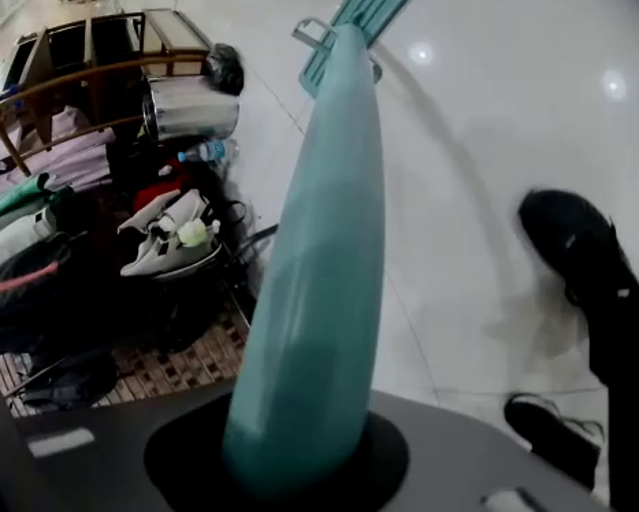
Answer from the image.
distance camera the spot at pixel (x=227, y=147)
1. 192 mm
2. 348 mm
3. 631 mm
3
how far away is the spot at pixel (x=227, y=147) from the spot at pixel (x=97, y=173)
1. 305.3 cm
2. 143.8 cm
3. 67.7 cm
3
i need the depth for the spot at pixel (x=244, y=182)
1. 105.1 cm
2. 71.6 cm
2
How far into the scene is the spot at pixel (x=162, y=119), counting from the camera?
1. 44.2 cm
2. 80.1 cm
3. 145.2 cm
1
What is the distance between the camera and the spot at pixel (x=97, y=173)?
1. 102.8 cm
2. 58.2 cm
2
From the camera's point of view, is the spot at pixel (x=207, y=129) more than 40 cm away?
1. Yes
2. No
1
